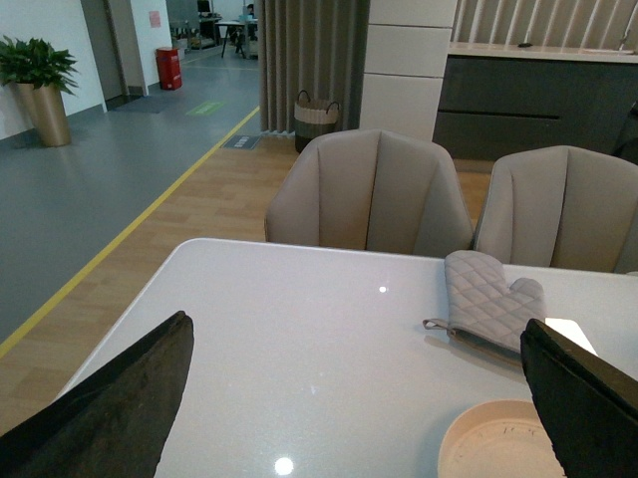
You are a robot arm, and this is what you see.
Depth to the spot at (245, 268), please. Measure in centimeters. 73.8
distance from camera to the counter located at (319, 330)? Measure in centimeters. 60.0
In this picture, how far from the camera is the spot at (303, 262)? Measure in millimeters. 762
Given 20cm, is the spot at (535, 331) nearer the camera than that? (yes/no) yes
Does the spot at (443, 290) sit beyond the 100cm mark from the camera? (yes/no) no
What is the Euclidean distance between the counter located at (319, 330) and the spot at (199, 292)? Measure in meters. 0.220
